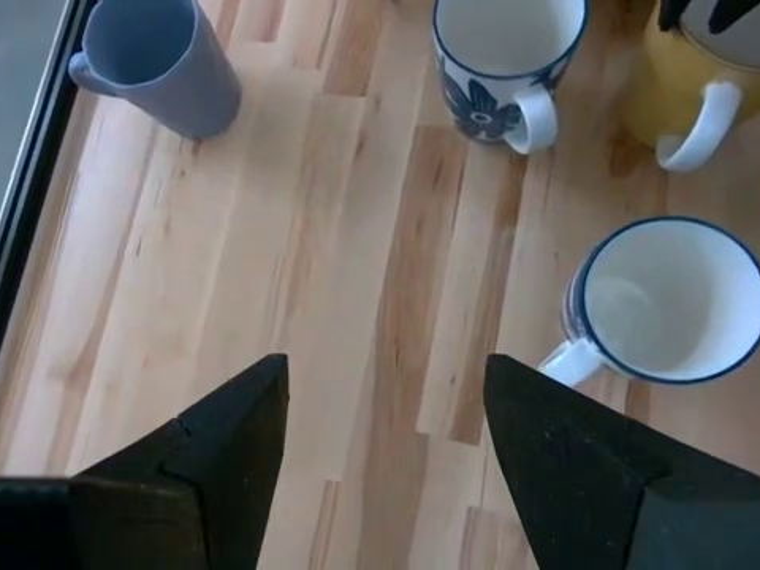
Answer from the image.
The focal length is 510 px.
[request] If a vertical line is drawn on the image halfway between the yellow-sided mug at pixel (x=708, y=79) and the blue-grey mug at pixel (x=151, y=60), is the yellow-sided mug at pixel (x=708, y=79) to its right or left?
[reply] right
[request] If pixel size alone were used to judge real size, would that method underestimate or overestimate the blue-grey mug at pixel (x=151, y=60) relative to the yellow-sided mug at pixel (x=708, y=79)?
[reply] underestimate
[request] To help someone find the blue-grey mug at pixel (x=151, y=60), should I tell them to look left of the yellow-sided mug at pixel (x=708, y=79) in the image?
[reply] yes
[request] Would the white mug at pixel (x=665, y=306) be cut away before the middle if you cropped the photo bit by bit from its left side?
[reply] no
